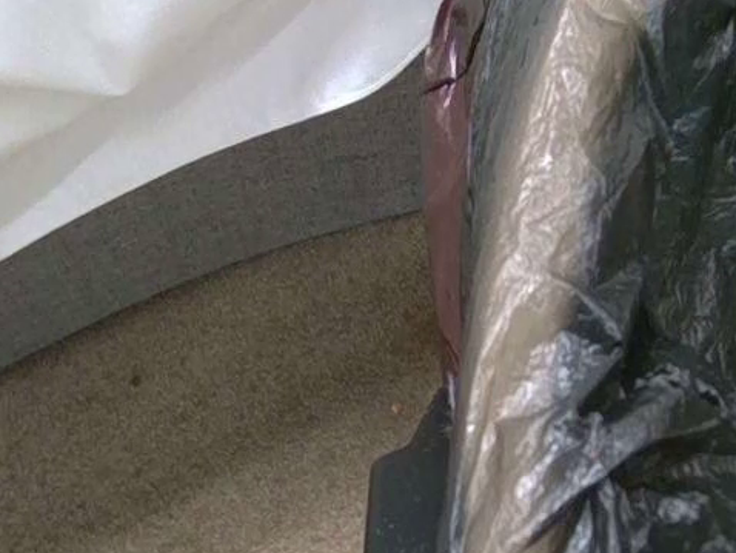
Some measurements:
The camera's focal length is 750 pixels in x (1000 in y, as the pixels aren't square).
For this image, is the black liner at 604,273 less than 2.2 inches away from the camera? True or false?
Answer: False
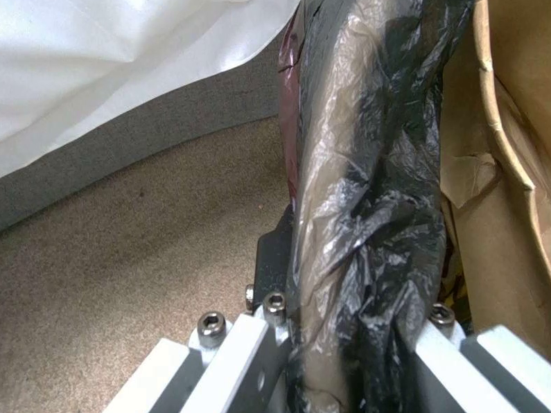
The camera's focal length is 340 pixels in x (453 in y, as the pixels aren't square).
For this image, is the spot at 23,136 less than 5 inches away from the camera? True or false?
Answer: False
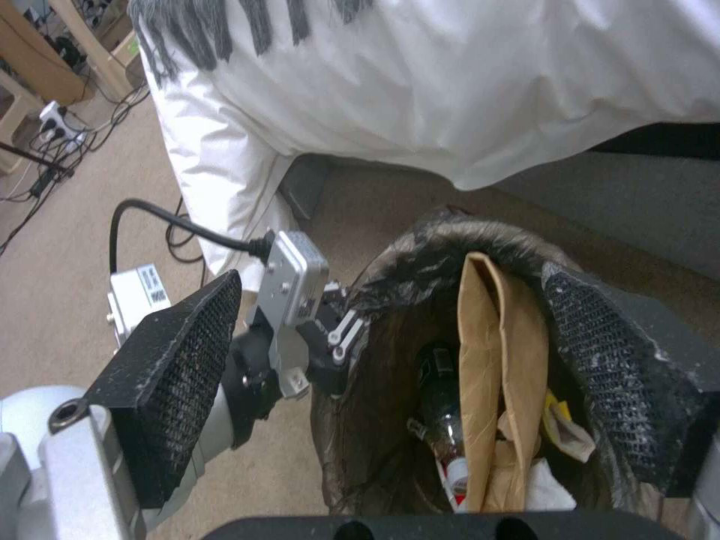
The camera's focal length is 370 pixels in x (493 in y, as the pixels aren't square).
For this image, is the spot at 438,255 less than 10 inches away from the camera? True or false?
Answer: False
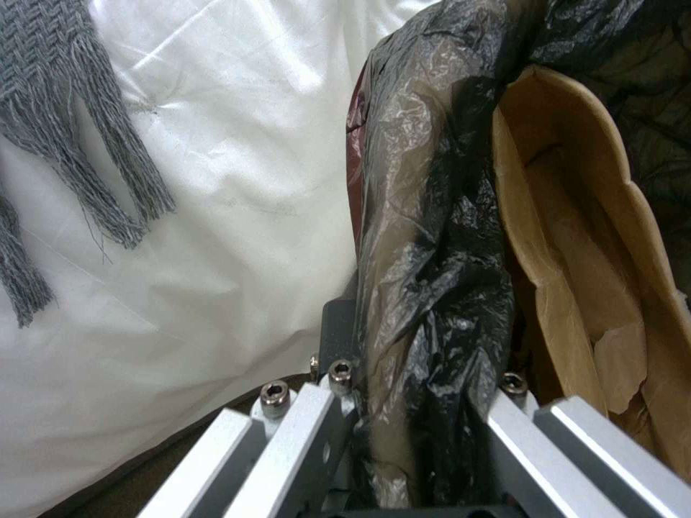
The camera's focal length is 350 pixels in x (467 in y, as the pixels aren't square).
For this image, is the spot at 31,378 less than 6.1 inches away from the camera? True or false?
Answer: False
